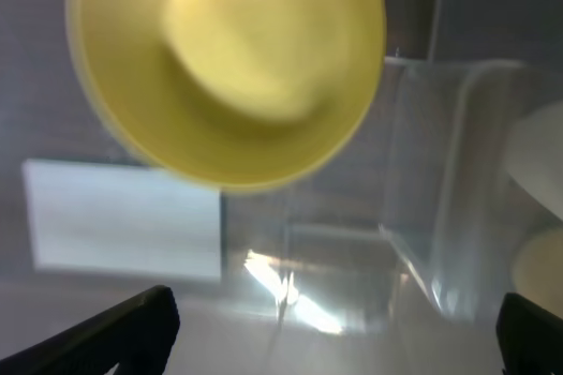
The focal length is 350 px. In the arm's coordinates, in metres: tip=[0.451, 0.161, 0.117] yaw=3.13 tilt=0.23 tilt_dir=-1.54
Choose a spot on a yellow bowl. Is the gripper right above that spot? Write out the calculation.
Yellow bowl: pixel (239, 153)
Spot straight below the gripper: (335, 206)
Error right in the image: about -0.047 m
Error up in the image: about 0.036 m
Image right, in the arm's axes = (cos(yaw), sin(yaw)) = (cos(3.13), sin(3.13)) = (-1.000, 0.012)
Image up, in the arm's axes = (-sin(yaw), cos(yaw)) = (-0.012, -1.000)
Move = error right * image right + error up * image up = -0.047 * (-1.000, 0.012) + 0.036 * (-0.012, -1.000) = (0.047, -0.037) m
Target = tip + move = (0.451, 0.161) + (0.047, -0.037) = (0.498, 0.124) m
Distance to move = sqrt(0.047^2 + (-0.037)^2) = 0.060 m
Lined up (within 0.02 m)? 0.060 >= 0.02, so no
